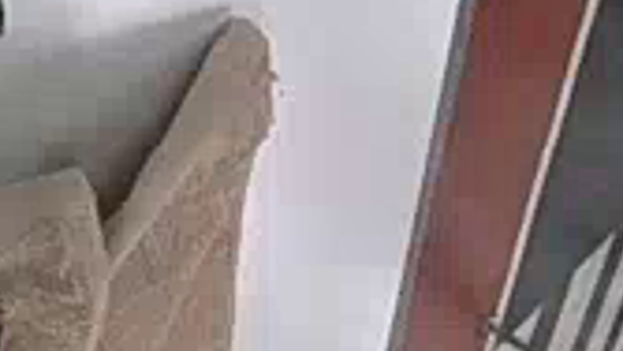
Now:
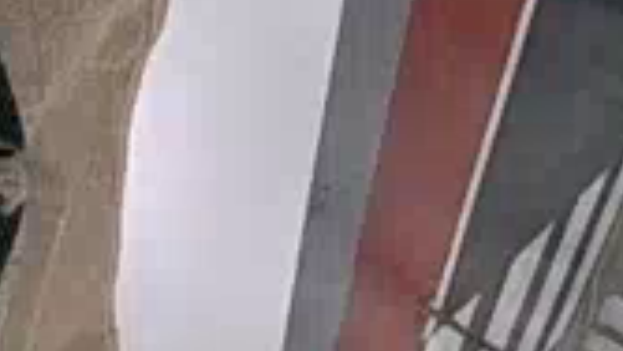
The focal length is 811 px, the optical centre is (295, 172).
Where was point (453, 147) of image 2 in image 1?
[513, 161]
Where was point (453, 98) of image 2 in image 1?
[513, 112]
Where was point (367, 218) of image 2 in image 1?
[428, 234]
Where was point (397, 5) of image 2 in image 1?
[457, 21]
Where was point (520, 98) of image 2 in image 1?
[580, 110]
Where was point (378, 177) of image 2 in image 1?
[439, 193]
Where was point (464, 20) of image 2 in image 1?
[524, 33]
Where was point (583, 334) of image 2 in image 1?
out of view
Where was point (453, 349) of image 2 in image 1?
out of view
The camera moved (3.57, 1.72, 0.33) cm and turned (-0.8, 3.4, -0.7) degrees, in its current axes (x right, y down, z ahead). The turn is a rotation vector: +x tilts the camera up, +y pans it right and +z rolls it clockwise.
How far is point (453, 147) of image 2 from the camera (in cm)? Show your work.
Match in image 1: (513, 161)
Lens distortion: small
Without the rotation = (513, 161) rotated by (0.8, -3.4, 0.7) degrees = (462, 152)
Parallax in x = 462 - 453 = 9 px, too small to triangulate
Estimated depth ≈ 304.7 cm
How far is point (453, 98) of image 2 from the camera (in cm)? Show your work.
Match in image 1: (513, 112)
Lens distortion: small
Without the rotation = (513, 112) rotated by (0.8, -3.4, 0.7) degrees = (463, 104)
Parallax in x = 463 - 453 = 10 px
Pixels from centre = 463 - 295 = 168 px
Depth = (focal length · move right - pixels from centre · move ahead) / parallax = (811 · 3.57 - 168 · 0.33) / 10 = (2895.27 - 55.44) / 10 = 2839.83 / 10 = 284.0 cm
